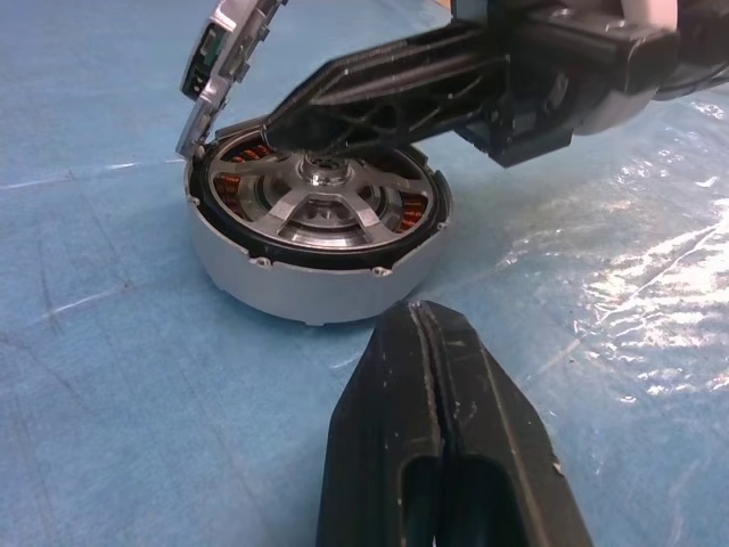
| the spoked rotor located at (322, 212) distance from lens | 14.3 cm |
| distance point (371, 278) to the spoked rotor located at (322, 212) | 2.8 cm |
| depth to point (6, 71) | 22.0 cm |
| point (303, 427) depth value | 12.3 cm |
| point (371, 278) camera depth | 13.4 cm |
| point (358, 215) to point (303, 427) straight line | 6.5 cm |
